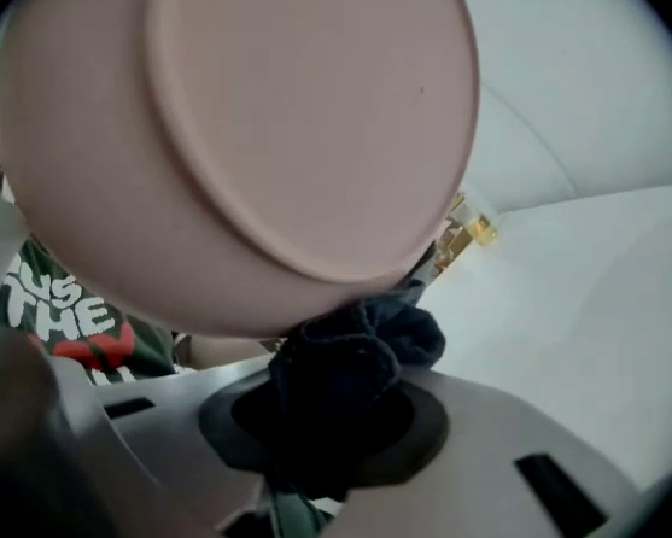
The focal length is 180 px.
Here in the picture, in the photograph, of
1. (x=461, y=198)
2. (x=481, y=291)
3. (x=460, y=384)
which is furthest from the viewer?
(x=461, y=198)

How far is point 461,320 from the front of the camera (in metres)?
0.327

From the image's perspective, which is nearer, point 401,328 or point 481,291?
point 401,328

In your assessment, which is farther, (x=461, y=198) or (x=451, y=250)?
(x=451, y=250)

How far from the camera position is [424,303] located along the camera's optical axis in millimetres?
541

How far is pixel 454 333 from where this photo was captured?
319mm

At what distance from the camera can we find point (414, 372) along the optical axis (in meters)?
0.074

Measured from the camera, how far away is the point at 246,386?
0.062m

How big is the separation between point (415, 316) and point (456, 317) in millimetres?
337

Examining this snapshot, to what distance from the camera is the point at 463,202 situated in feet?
1.441

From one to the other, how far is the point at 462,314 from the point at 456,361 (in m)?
0.115

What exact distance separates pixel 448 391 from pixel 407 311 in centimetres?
4.8

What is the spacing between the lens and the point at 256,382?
0.066m

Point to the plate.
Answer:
(256, 120)

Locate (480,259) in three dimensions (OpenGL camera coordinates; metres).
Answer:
(0.378, 0.020, -0.404)

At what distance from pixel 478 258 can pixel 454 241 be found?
0.273 meters

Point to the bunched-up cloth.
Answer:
[333, 392]

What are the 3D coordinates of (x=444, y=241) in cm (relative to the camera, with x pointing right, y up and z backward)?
(45.3, 11.0, -69.1)

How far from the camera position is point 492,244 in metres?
0.391
